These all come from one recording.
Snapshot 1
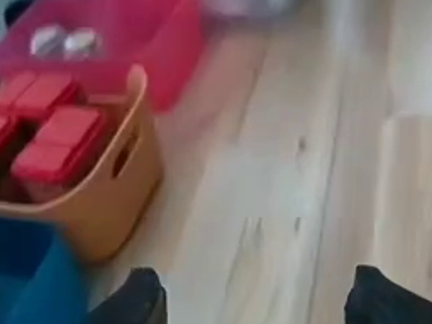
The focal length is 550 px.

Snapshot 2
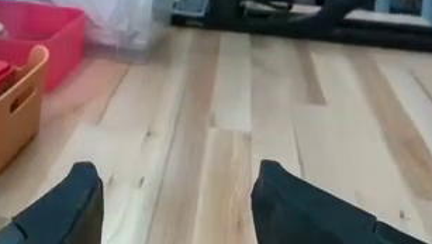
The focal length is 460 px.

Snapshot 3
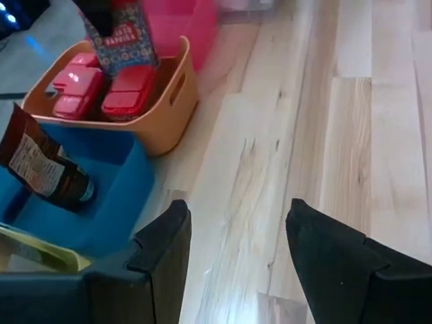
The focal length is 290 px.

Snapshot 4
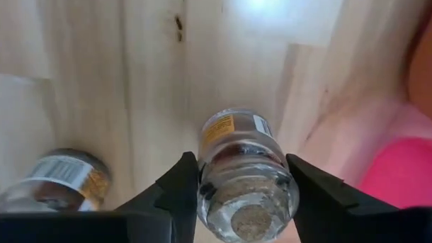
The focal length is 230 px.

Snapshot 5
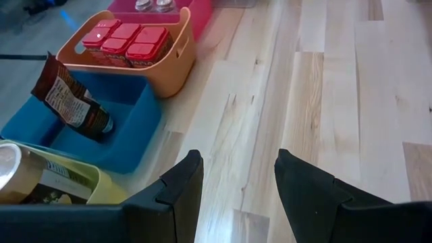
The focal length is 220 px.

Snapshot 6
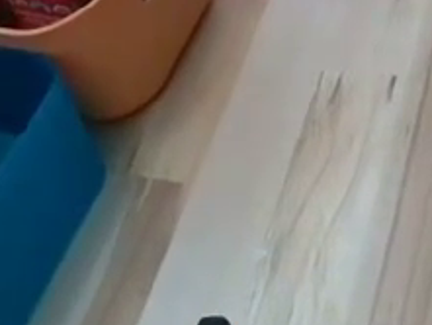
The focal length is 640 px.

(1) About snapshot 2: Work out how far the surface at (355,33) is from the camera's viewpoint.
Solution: ~76.1 cm.
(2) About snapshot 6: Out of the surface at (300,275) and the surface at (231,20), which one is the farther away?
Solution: The surface at (231,20).
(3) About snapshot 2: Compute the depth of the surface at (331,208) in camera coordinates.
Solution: ~8.5 cm.
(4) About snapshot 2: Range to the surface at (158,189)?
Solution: ~39.0 cm.
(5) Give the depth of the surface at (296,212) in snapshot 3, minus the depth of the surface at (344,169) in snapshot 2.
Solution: -35.7 cm.
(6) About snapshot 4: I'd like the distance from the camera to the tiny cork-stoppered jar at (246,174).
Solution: ~7.6 cm.
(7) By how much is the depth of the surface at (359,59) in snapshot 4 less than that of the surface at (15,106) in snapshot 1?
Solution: 29.2 cm.
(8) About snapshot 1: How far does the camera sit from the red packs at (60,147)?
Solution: ~36.7 cm.
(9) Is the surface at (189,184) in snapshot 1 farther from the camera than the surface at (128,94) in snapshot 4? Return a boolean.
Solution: True
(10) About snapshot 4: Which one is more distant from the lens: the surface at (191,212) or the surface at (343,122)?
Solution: The surface at (343,122).
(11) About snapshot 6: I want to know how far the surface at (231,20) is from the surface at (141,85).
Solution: ~7.0 cm.
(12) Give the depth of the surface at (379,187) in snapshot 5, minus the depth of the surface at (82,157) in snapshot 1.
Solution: -13.4 cm.
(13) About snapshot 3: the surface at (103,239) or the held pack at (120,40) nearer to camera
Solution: The surface at (103,239).
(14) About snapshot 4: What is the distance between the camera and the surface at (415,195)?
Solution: ~12.2 cm.
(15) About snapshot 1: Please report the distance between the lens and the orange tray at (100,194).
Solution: ~36.3 cm.
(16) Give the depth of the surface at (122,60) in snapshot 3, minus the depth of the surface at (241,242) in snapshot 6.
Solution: 5.0 cm.
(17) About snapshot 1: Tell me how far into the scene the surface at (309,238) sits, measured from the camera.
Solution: ~36.2 cm.
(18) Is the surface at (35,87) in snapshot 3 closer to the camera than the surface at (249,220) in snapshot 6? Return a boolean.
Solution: False
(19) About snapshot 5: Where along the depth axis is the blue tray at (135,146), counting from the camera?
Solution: ~28.4 cm.
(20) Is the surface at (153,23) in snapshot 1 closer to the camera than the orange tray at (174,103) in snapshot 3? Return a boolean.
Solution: False
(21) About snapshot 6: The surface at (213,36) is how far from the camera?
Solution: ~37.0 cm.
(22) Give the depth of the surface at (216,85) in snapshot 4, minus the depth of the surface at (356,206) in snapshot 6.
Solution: -16.2 cm.
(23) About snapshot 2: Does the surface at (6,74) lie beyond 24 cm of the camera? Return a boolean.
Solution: True
